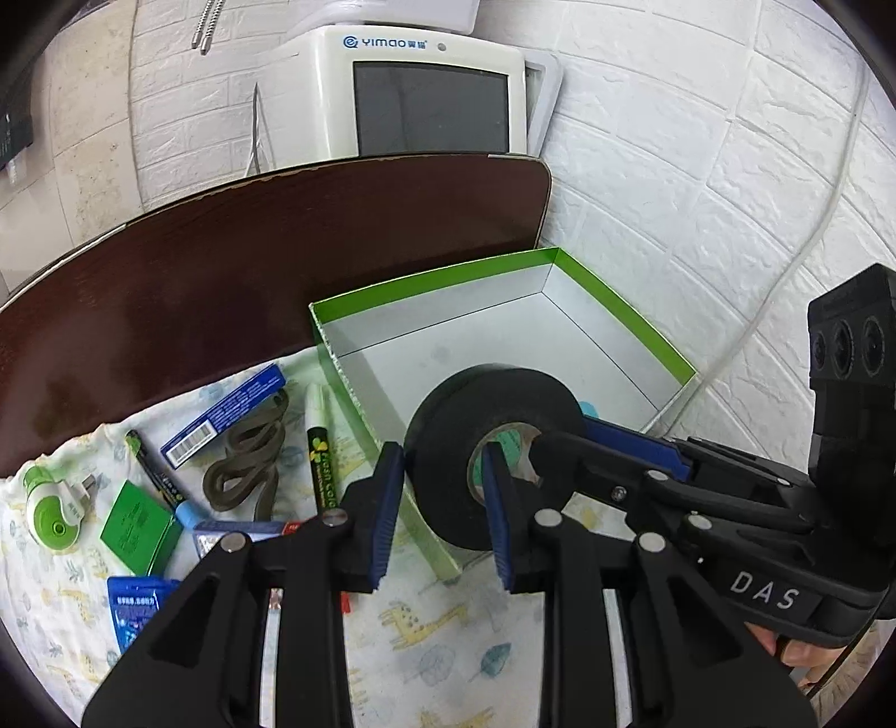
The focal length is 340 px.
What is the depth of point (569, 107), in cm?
26.5
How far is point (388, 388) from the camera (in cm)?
28.5
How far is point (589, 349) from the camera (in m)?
0.358
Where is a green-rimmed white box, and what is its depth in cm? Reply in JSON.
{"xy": [536, 309], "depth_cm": 38.5}
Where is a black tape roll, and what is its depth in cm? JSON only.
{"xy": [486, 397], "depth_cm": 12.4}
